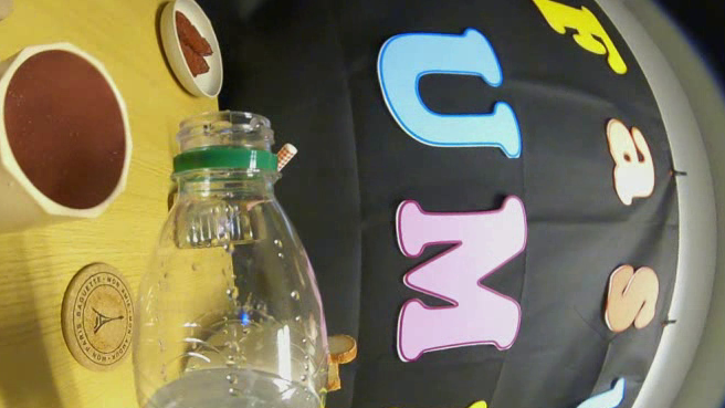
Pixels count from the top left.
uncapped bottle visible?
Yes
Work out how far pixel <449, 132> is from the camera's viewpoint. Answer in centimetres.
70.8
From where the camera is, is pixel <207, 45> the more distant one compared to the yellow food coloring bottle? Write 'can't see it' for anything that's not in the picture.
can't see it
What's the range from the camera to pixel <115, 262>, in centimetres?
24.2
